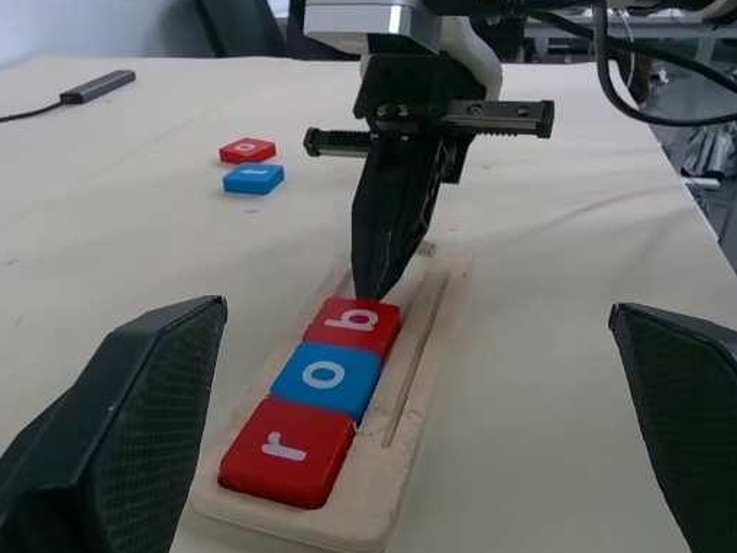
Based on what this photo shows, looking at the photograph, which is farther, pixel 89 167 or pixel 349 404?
pixel 89 167

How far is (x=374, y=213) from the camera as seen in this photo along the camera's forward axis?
0.753ft

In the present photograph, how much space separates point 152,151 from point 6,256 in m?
0.171

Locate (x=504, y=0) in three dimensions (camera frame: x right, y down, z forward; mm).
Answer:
(43, -88, 181)

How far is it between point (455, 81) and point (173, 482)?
0.203m

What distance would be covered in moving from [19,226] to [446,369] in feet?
0.902

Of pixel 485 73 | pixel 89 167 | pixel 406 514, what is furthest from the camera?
pixel 89 167

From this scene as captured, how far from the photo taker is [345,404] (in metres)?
0.178

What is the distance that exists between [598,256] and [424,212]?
9.8 centimetres

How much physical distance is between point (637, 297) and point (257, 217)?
205mm

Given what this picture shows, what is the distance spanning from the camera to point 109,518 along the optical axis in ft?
0.201

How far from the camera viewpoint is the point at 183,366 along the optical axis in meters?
0.082

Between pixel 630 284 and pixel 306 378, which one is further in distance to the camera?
pixel 630 284

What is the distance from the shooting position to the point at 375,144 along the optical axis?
241 mm

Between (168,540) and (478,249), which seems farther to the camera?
(478,249)

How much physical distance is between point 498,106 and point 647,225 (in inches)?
5.30

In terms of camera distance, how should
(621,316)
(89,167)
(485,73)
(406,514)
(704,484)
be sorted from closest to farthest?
(704,484) → (621,316) → (406,514) → (485,73) → (89,167)

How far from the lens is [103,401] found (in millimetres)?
64

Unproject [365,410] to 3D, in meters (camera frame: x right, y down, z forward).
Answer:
(-0.001, 0.042, 0.180)

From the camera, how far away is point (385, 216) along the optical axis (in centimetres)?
22.8

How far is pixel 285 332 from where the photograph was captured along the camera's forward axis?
228mm

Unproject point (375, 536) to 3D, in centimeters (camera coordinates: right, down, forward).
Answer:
(0.2, 6.5, 14.3)

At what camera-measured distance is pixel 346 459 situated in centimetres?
16.4
